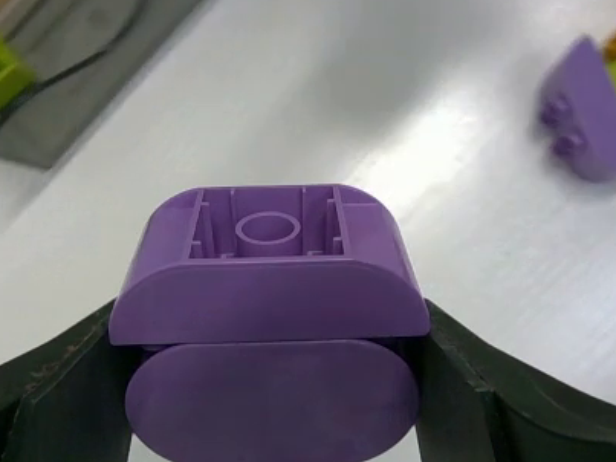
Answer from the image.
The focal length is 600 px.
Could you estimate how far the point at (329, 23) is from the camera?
~30 cm
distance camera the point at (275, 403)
~12 cm
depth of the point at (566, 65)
~26 cm
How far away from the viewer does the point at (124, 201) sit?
~30 cm
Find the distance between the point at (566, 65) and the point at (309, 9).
~12 cm
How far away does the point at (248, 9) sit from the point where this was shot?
~30 cm
